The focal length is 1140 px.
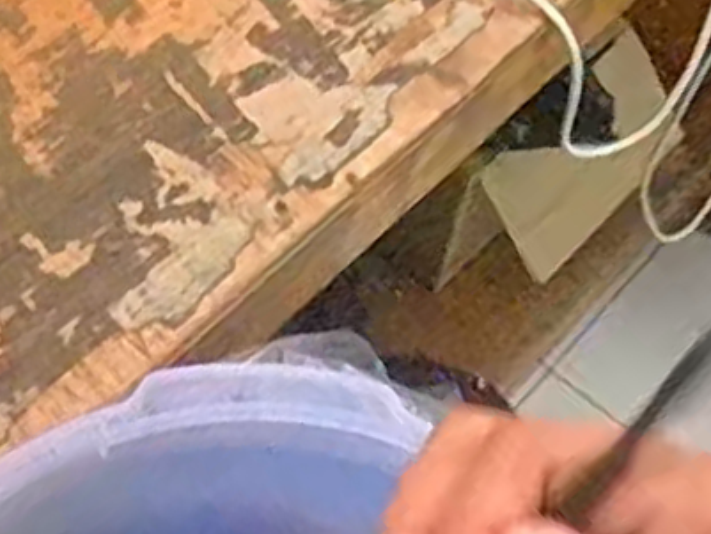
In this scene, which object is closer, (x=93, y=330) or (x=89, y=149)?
(x=93, y=330)

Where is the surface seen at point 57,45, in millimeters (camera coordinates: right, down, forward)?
(-117, -87, 433)

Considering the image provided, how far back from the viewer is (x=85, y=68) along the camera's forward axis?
0.43 m

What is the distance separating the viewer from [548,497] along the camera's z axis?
7.94 inches

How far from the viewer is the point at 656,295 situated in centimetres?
141.0

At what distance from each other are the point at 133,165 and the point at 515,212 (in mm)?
654

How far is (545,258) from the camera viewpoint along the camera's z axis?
3.377 ft

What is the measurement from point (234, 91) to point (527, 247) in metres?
0.64

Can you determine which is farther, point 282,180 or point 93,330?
point 282,180

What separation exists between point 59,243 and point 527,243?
2.296ft

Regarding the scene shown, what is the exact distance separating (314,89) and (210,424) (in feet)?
0.54

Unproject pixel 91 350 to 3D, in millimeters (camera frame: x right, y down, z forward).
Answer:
(-86, 27, 365)

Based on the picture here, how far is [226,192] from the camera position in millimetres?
404

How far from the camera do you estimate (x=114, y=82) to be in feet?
1.40

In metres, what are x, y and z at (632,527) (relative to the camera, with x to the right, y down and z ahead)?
(0.046, 0.044, 0.200)

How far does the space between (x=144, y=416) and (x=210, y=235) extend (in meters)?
0.10

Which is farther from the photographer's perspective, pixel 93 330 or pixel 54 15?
pixel 54 15

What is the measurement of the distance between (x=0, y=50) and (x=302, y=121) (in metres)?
0.12

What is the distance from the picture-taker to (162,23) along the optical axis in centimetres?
44.5

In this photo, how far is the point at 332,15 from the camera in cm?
45.8

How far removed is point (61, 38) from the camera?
435 millimetres
